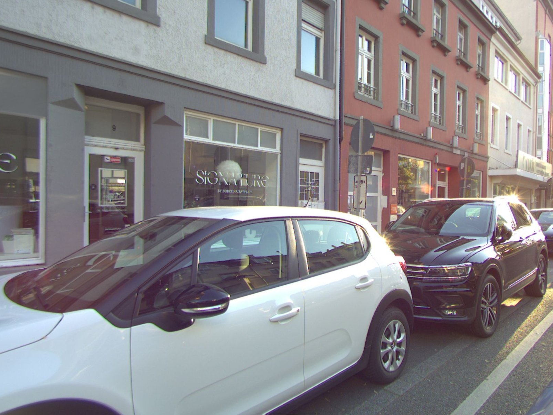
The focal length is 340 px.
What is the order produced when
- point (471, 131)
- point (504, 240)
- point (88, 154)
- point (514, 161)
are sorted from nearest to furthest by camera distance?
point (504, 240) < point (88, 154) < point (471, 131) < point (514, 161)

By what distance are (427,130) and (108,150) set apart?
1055 centimetres

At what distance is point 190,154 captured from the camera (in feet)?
39.4

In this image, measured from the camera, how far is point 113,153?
239 inches

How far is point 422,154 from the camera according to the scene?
12.2 m

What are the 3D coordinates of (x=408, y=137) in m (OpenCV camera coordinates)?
(4.49, -2.28, 11.45)

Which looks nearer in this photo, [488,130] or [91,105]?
[91,105]

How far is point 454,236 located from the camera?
4.23 m

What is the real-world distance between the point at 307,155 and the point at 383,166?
10.0 feet

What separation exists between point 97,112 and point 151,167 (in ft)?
4.00

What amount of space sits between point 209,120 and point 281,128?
182 cm

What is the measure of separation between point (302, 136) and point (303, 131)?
275 millimetres

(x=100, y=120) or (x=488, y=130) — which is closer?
(x=100, y=120)

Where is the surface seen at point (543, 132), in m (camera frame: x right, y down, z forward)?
(18.69, -5.08, 23.11)

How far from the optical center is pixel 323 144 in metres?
8.93

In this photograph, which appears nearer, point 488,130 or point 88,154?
point 88,154

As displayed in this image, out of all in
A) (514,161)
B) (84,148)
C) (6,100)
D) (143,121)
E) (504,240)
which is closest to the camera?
(504,240)

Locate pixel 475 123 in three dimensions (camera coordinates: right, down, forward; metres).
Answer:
(9.23, -3.75, 15.46)

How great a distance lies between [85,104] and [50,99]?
91cm

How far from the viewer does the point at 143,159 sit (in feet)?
20.9

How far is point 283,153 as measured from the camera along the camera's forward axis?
7862 millimetres

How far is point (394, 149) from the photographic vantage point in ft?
35.8

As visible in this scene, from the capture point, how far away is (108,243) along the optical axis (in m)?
2.66
